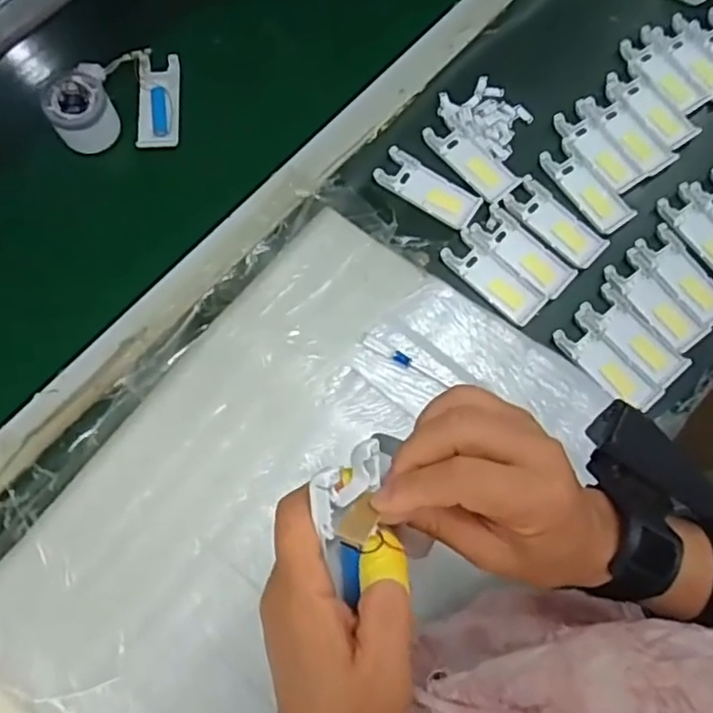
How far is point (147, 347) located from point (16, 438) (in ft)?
0.44

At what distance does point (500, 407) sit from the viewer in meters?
0.32

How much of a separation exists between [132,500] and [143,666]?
133 millimetres

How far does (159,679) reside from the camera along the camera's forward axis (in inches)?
20.19

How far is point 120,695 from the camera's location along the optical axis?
504 mm

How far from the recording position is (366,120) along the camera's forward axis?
0.64 meters

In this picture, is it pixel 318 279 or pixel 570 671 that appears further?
pixel 318 279

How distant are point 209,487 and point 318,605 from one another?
1.031 ft

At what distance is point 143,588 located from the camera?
532mm

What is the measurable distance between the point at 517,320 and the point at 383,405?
0.15 m

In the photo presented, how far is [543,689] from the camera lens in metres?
0.28

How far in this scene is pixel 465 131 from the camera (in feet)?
2.11

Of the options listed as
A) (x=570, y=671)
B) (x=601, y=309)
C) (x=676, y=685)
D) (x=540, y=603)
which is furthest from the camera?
(x=601, y=309)

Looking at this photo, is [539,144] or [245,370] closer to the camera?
[245,370]

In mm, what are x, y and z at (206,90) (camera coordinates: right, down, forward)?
(-159, -283, 669)

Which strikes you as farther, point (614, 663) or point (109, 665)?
point (109, 665)

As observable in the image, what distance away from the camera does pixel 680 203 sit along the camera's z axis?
2.053 feet

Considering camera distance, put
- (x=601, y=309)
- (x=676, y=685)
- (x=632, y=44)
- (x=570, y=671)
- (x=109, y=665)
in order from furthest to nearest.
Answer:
(x=632, y=44), (x=601, y=309), (x=109, y=665), (x=570, y=671), (x=676, y=685)

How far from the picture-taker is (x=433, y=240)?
61.3cm

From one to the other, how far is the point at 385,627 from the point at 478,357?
351mm

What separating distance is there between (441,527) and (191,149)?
0.53 m

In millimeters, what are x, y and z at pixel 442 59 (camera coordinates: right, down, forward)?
(90, -314, 665)

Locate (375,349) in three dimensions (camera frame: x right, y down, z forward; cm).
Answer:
(1.7, -0.6, 57.2)
